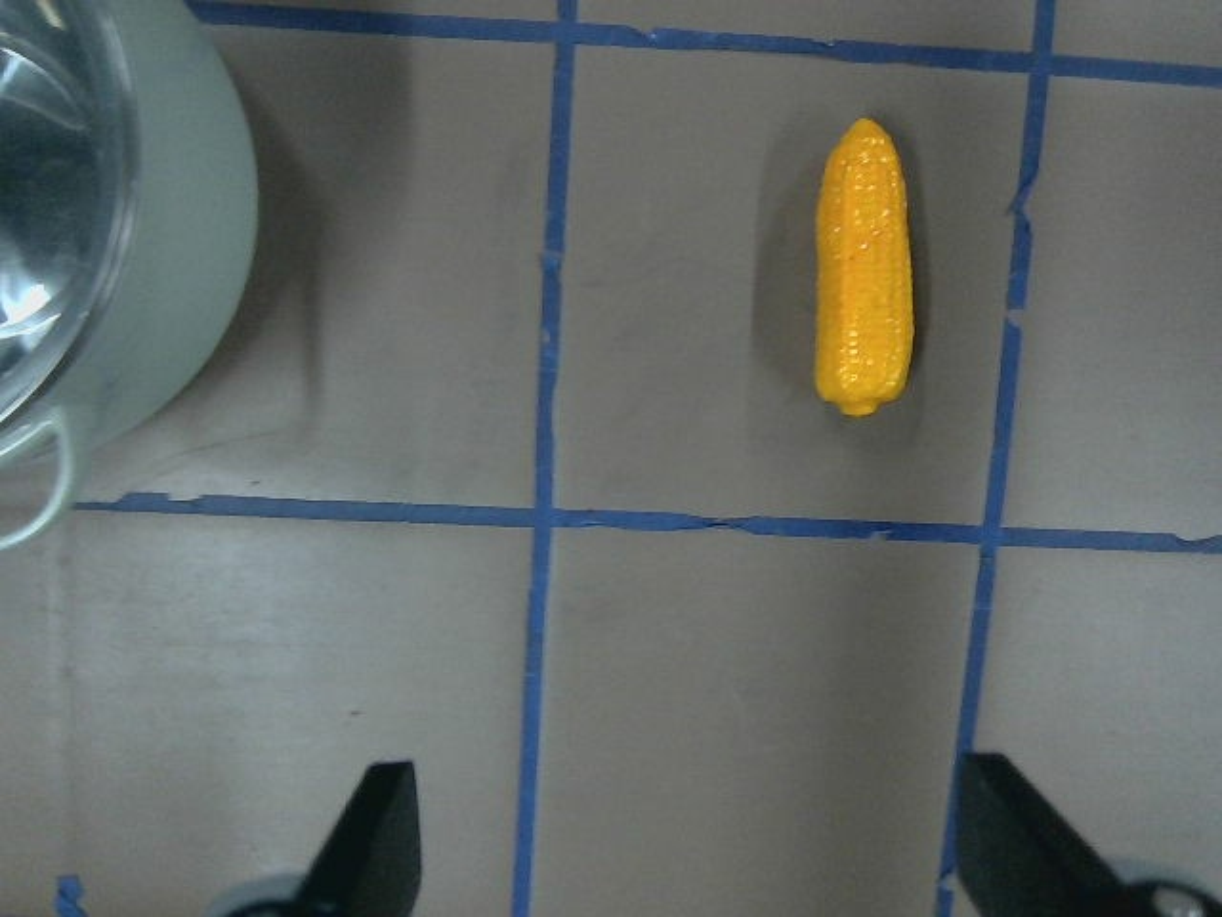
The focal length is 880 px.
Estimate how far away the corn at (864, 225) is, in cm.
40.7
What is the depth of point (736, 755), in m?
0.474
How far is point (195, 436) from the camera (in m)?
0.440
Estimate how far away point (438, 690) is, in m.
0.462
